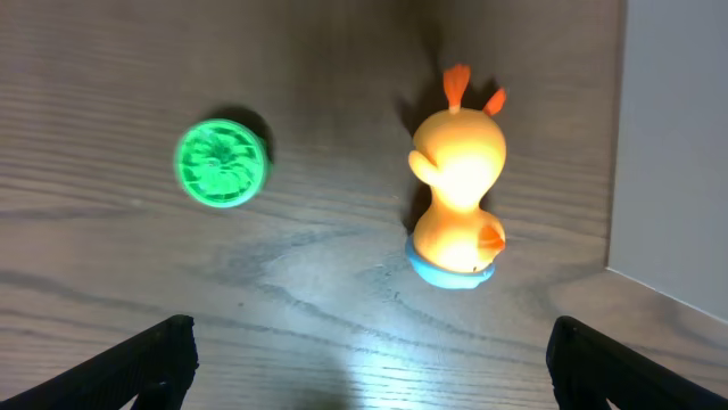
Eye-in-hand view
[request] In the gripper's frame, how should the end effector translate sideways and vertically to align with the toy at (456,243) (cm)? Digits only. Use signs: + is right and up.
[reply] [4.9, -3.5]
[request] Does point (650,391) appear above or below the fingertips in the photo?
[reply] below
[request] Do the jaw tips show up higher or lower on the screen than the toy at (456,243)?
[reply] lower
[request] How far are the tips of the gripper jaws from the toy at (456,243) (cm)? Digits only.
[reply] 11.8
